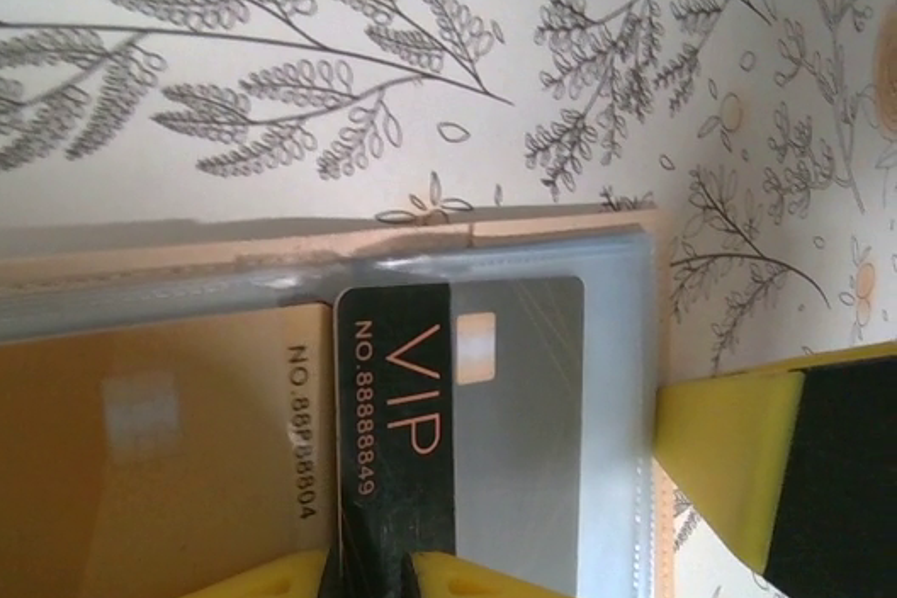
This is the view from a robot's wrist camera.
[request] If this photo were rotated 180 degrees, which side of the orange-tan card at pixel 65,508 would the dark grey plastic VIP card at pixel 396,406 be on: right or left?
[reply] left
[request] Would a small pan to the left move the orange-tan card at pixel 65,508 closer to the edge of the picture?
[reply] no
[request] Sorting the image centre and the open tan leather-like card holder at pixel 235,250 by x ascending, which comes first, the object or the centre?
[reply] the object
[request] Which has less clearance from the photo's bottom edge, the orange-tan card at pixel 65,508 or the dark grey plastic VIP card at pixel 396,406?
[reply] the orange-tan card
